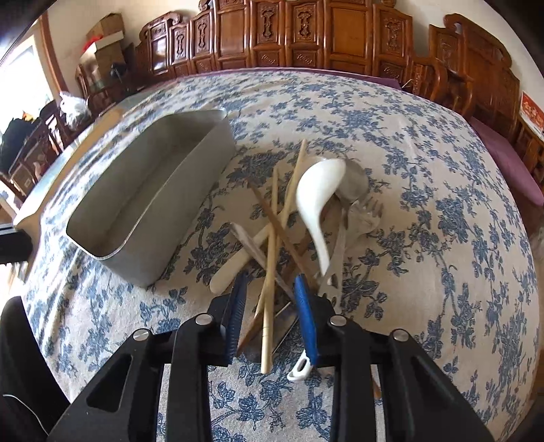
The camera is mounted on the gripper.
Q1. I need to know: is the surface at (216, 242) nearer the camera than the surface at (284, 318) is?
A1. no

Q2. Please report the distance between the lens and the surface at (246, 210). Use mm. Just the number.
A2. 193

Q3. I'm wondering how far the surface at (370, 244) is from the surface at (284, 318). Use mm. Just the number.
A3. 91

Q4. The surface at (388, 101) is it farther from camera than the surface at (259, 222)?
A4. yes

